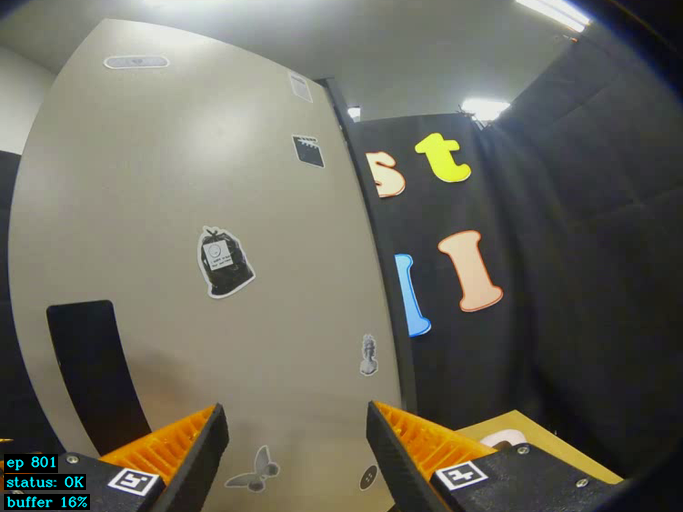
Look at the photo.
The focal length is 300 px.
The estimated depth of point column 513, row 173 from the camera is 94.6 centimetres.
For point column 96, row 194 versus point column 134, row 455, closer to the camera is point column 134, row 455.
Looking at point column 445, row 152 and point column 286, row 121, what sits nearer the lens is point column 286, row 121.
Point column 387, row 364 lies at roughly 31.9 centimetres from the camera.
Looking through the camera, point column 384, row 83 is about 142.6 centimetres away.
